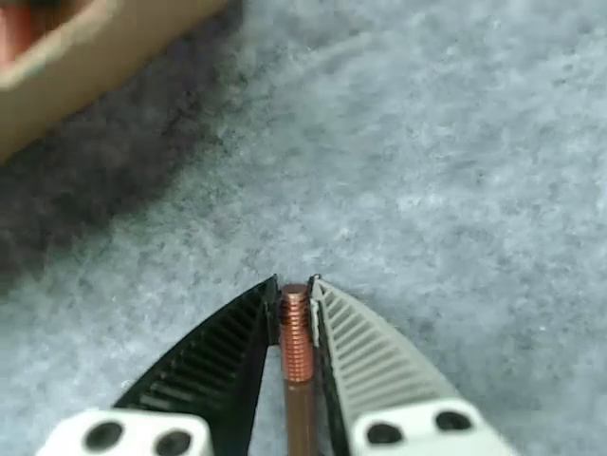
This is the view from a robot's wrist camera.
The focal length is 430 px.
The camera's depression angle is 68 deg.
